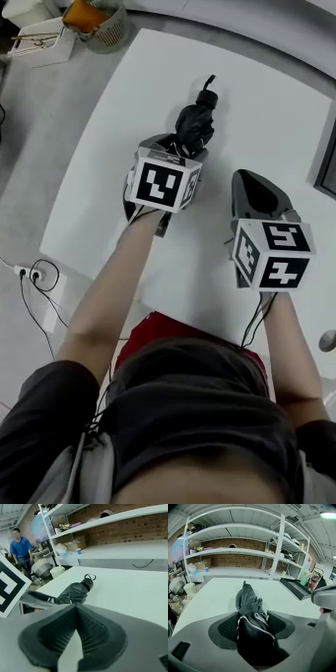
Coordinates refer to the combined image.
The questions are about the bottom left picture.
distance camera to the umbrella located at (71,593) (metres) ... 0.23
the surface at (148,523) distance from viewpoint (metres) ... 0.90
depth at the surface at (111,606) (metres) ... 0.23
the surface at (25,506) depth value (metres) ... 2.14
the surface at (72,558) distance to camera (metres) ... 1.36
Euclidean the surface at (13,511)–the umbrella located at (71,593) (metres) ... 4.81
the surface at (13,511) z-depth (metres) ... 2.24
